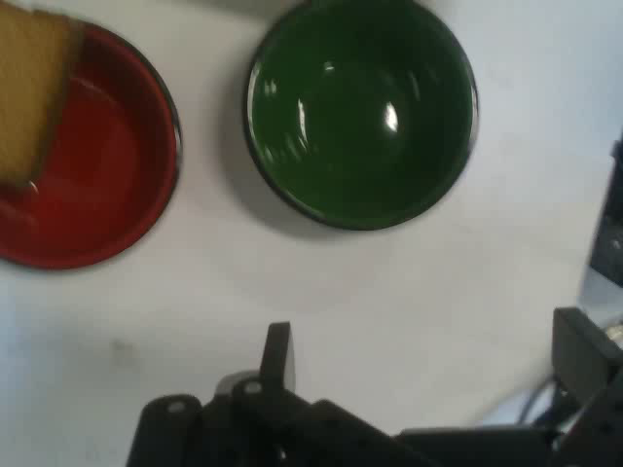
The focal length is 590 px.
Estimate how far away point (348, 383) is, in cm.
45.7
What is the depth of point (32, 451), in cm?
42.4
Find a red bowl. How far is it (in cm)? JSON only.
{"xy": [98, 185], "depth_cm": 40.5}
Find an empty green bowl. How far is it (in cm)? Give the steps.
Pixel: (359, 113)
Opposite edges: (242, 115), (478, 115)
Size in pixels = 478 - 242 = 236 px
True size ~ 15.7 cm
Distance = focal length * true size / size in pixels = 590 * 15.7 / 236 = 39.2 cm
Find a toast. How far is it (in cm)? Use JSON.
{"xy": [30, 92], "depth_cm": 33.5}
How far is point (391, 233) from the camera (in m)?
0.451
